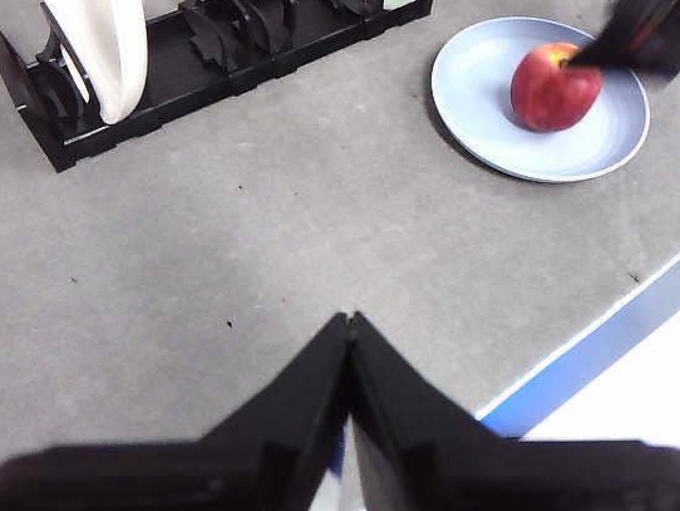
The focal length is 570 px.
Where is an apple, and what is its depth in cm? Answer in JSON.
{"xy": [555, 94], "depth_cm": 48.0}
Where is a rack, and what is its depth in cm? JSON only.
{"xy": [242, 38], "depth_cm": 55.0}
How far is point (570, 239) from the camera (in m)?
0.472
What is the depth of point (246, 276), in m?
0.441
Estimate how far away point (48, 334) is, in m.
0.411
